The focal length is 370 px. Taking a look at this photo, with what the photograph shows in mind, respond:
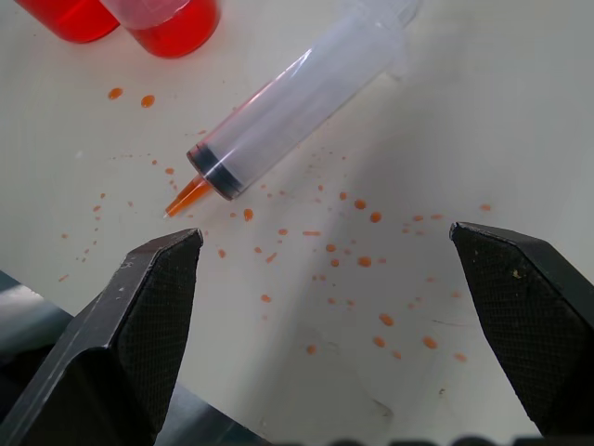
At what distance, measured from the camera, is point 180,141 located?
0.249 meters

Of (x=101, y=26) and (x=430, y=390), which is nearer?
(x=430, y=390)

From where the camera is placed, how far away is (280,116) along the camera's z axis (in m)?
0.225

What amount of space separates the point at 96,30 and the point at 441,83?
10.96 inches

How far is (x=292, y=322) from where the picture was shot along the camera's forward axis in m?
0.196

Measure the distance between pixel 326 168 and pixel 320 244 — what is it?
1.77 inches

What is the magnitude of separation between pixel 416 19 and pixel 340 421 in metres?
0.232

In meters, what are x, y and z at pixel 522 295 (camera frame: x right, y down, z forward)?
(0.047, 0.015, 0.073)

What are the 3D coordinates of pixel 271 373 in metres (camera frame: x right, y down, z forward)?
(-0.011, 0.079, 0.192)

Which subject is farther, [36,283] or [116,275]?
[36,283]

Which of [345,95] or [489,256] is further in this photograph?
[345,95]

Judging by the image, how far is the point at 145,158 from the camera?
25.4 cm

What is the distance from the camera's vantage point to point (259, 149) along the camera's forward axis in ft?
0.719

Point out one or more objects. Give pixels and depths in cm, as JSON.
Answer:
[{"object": "syringe", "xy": [289, 115], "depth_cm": 22.5}]

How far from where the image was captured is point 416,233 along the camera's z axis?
0.191 meters

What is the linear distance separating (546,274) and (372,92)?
0.568 ft

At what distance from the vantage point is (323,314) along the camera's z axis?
193 mm

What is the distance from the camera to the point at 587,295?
0.205 ft
